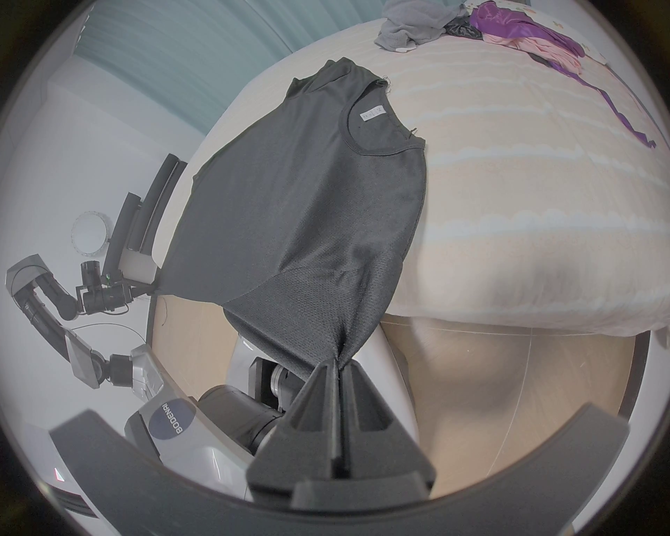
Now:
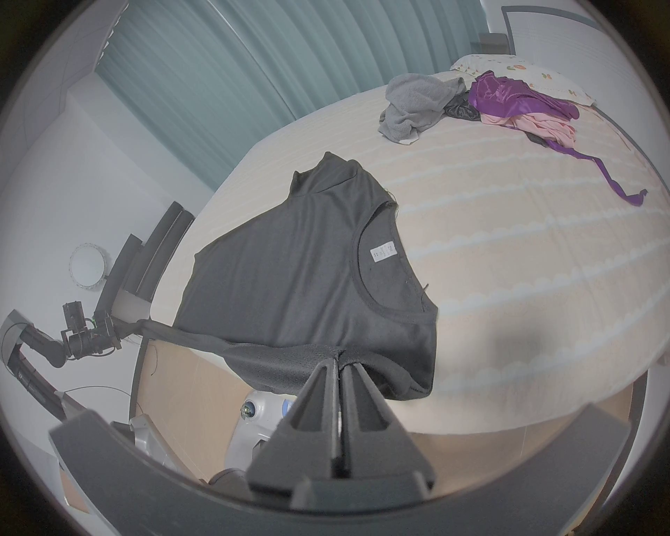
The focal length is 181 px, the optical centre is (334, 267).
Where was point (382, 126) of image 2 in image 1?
[378, 38]
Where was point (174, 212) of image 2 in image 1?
[170, 165]
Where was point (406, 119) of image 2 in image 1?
[402, 29]
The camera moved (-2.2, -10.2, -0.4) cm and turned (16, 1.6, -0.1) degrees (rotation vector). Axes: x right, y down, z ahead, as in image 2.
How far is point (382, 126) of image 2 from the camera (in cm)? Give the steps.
Match in image 1: (378, 38)
Lens distortion: too large to triangulate
Estimated depth ≈ 36.3 cm
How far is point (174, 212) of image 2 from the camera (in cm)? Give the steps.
Match in image 1: (170, 165)
Lens distortion: too large to triangulate
Estimated depth ≈ 170.3 cm
